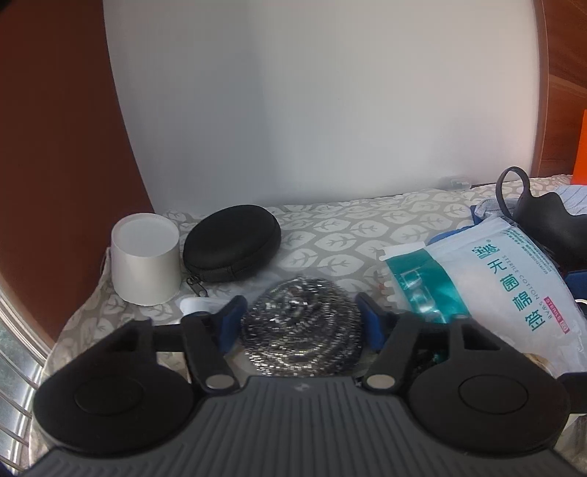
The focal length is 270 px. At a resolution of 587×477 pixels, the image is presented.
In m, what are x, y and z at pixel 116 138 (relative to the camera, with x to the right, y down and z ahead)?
(-0.149, -0.084, 0.179)

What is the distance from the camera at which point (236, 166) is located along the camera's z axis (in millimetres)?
238

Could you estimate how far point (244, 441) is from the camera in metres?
0.042

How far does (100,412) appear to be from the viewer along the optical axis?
0.040 meters

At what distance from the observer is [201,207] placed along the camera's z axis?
0.843 ft

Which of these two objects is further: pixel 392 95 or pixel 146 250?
pixel 392 95

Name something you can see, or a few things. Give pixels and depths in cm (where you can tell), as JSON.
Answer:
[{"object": "orange container", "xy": [580, 147]}, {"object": "white cup", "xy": [145, 264], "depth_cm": 13.4}, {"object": "leaf-patterned cloth", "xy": [349, 235]}, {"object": "steel wool scourer", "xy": [301, 341], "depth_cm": 10.6}, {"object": "black oval zip case", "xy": [233, 242], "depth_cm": 15.7}, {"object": "black silicone holder", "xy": [547, 220]}]

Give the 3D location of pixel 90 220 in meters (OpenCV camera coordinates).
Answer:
(-0.136, -0.013, 0.143)

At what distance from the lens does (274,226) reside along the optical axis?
170mm

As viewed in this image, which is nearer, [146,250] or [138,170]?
[146,250]

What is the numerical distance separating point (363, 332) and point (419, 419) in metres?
0.065

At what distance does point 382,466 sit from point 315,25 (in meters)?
0.260

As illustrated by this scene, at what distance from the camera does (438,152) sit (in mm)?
246

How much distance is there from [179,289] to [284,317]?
0.266 feet

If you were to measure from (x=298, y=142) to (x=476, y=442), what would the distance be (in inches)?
9.34

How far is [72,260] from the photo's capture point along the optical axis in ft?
0.397

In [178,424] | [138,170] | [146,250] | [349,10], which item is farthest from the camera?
[138,170]

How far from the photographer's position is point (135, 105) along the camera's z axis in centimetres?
19.1
